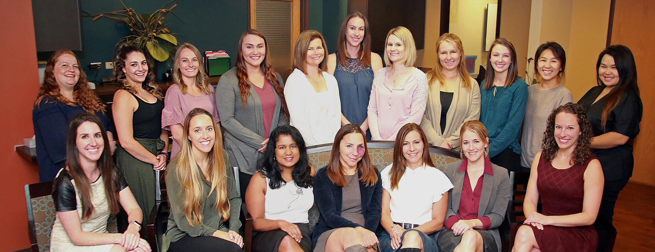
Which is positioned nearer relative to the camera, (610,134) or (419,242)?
(419,242)

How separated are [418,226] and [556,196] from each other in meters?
0.77

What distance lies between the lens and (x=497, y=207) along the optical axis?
259cm

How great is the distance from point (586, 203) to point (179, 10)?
4.37 meters

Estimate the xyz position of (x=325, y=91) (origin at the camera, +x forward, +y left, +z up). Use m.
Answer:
(3.05, 0.01, 0.23)

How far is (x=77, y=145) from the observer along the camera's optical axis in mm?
2287

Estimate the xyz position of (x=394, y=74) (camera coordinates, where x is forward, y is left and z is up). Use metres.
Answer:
(3.12, -0.45, 0.35)

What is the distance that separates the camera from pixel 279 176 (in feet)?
8.75

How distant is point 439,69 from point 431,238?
1252 millimetres

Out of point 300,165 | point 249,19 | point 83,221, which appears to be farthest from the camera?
point 249,19

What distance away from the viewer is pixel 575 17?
5.88m

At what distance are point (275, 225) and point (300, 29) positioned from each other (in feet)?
12.8

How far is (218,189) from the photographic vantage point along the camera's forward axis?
2504 mm

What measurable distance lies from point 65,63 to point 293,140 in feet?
4.53

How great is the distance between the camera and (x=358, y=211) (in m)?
2.65

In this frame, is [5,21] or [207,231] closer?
[207,231]

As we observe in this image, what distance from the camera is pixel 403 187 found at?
2.64 meters

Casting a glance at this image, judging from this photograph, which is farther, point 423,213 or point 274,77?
point 274,77

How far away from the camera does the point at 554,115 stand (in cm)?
257

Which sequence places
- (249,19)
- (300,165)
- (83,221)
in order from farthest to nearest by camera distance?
(249,19) → (300,165) → (83,221)

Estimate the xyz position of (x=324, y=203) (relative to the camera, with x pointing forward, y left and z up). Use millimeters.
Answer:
(2598, 14, -432)

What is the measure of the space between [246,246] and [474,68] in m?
5.33

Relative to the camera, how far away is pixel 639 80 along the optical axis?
4.80 m
